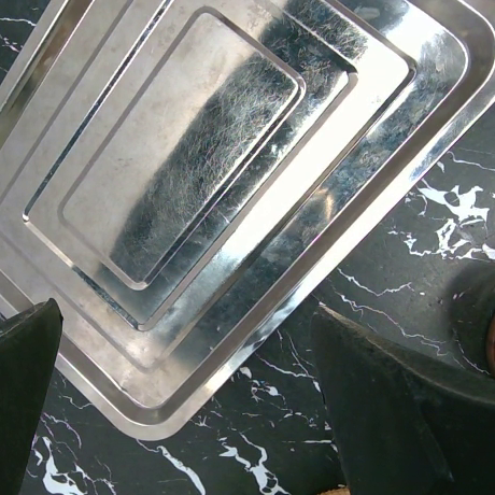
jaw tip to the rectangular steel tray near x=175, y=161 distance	16 centimetres
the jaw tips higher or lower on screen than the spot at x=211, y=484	higher
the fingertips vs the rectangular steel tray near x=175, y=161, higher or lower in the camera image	lower
